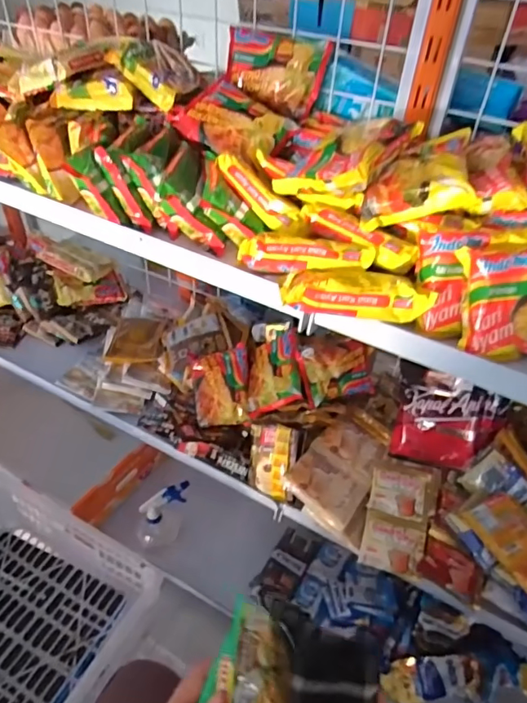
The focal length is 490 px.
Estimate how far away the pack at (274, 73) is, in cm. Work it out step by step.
Edge pixels: (227, 64), (323, 81)
Physical size ≈ 13.2 cm
Size in pixels = √((323 − 227)² + (81 − 64)²) = 97 px
Distance = focal length × physical size / size in pixels = 490 × 13.2 / 97 = 66.7 cm
